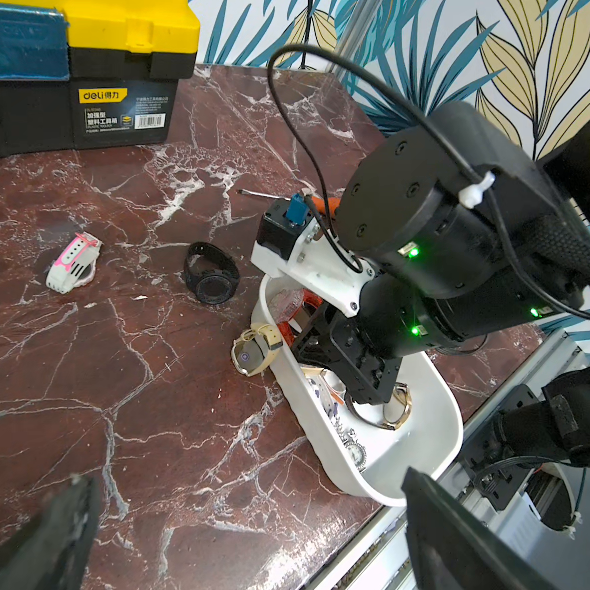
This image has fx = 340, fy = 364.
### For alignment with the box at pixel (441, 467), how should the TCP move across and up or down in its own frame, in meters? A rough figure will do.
right 0.18 meters, then down 0.19 meters

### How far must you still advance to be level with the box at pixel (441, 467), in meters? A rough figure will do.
0.16 meters

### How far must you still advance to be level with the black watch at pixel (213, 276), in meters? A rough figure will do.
0.27 meters

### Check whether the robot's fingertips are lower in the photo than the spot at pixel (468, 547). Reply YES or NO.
NO

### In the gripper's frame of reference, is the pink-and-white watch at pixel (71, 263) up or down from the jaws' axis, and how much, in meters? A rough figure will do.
down 0.03 meters

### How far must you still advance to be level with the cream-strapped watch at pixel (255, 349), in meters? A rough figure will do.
0.21 meters

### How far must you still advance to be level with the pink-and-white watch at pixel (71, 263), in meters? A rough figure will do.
0.24 meters

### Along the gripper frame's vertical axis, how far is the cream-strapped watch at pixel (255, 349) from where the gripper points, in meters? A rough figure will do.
down 0.10 meters

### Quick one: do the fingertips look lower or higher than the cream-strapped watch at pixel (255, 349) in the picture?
lower

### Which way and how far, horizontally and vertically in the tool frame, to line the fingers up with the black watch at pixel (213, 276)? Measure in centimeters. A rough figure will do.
left 4 centimeters, then down 5 centimeters

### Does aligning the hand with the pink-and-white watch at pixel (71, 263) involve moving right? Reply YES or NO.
NO

